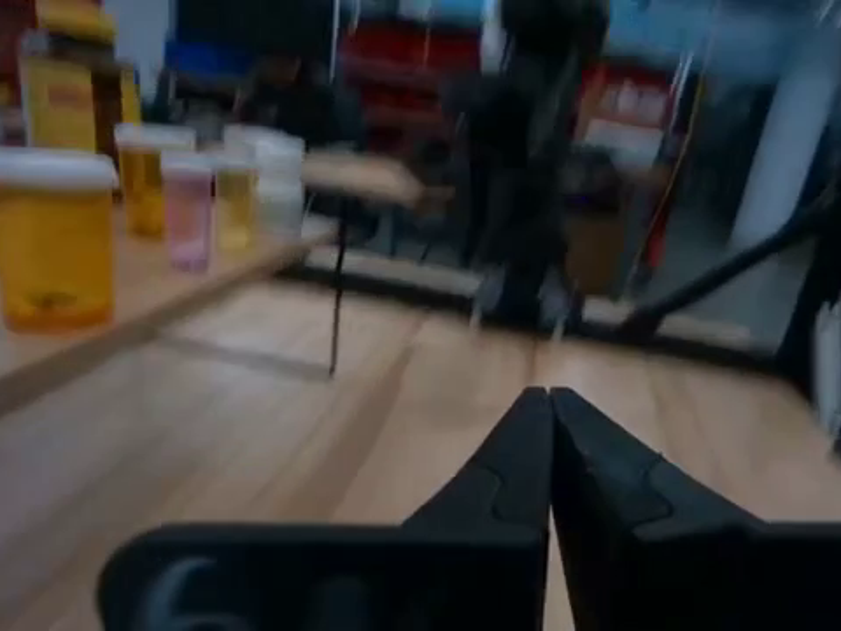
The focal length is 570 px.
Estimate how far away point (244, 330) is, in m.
0.62
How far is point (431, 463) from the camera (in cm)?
44.2
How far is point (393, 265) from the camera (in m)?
0.91
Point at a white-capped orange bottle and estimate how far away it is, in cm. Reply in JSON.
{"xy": [44, 237], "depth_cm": 22.7}
